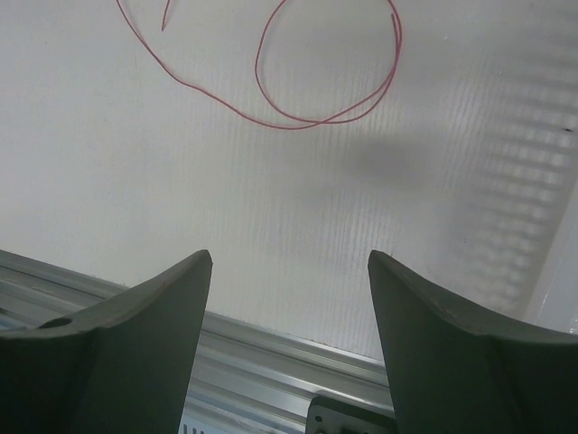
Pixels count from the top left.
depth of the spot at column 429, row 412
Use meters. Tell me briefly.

Approximately 0.086 meters.

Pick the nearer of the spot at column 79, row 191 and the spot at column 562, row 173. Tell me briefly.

The spot at column 562, row 173 is the nearer one.

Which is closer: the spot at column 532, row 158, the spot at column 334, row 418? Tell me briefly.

The closer one is the spot at column 532, row 158.

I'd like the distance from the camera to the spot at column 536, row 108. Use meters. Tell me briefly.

0.195 meters or so.

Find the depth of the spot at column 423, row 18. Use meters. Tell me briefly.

Estimated at 0.200 meters.

